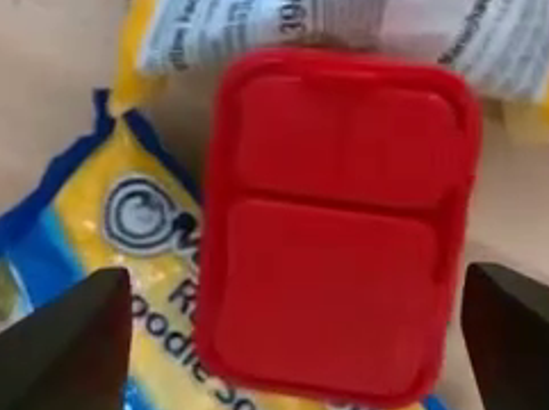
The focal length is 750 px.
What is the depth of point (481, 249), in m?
0.210
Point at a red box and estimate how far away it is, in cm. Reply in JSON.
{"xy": [340, 222], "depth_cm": 13.4}
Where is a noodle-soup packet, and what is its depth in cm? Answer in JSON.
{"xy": [178, 402], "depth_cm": 19.1}
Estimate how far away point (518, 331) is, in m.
0.097
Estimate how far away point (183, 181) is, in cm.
19.9
